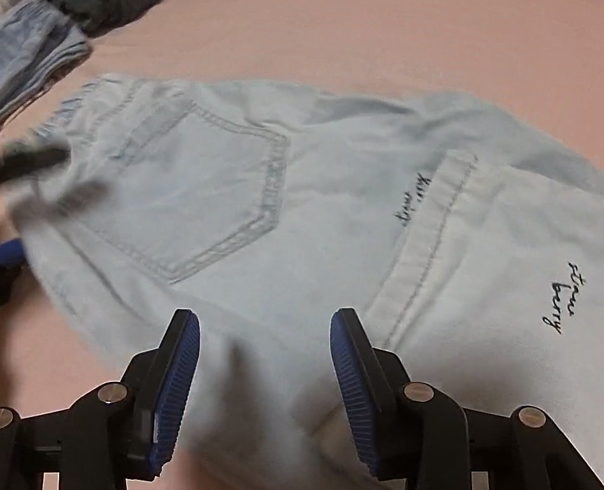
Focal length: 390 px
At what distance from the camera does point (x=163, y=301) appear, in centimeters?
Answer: That's 17.3 centimeters.
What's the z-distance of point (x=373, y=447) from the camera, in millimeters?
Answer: 70 millimeters from the camera.
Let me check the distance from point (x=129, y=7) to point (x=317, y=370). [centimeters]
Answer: 46.7 centimeters or so.
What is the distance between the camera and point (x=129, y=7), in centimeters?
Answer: 38.6 centimeters or so.
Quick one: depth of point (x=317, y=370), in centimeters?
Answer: Maybe 14.7 centimeters.
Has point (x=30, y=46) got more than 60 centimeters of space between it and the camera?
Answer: no
